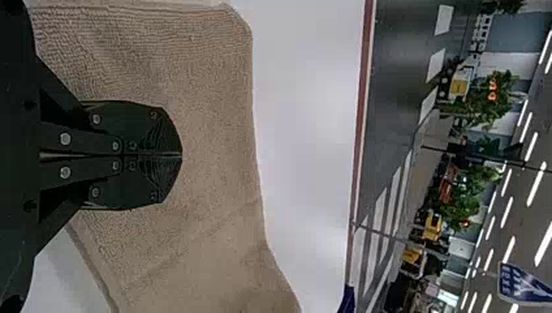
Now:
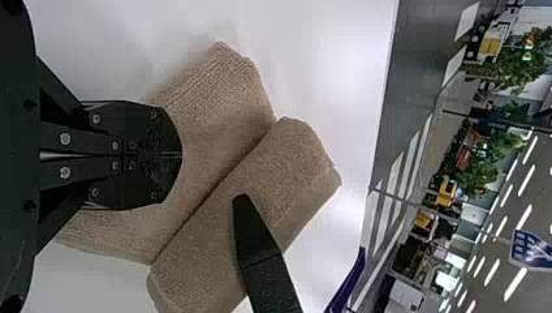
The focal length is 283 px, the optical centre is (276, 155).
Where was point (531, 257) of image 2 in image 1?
[519, 291]
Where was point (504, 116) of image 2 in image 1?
[478, 151]
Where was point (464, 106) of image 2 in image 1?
[440, 141]
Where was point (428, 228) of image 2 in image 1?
[418, 264]
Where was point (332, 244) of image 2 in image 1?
[314, 285]
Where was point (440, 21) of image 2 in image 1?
[411, 65]
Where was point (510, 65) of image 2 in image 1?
[479, 104]
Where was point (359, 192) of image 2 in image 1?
[339, 230]
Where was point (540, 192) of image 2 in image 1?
[521, 223]
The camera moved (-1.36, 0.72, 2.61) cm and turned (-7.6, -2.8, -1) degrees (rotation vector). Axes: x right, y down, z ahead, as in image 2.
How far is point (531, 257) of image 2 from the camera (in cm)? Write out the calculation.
Match in image 1: (519, 291)
Lens distortion: small
With the camera's turn undone = (519, 291) rotated by (7.6, 2.8, 1) degrees = (528, 256)
Disparity in x = 528 - 531 = -3 px, too small to triangulate
Depth by eye ≈ 254.0 cm
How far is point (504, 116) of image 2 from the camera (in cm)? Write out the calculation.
Match in image 1: (478, 151)
Lens distortion: small
With the camera's turn undone = (478, 151) rotated by (7.6, 2.8, 1) degrees = (502, 116)
Disparity in x = 502 - 504 = -2 px, too small to triangulate
Depth by eye ≈ 553.3 cm
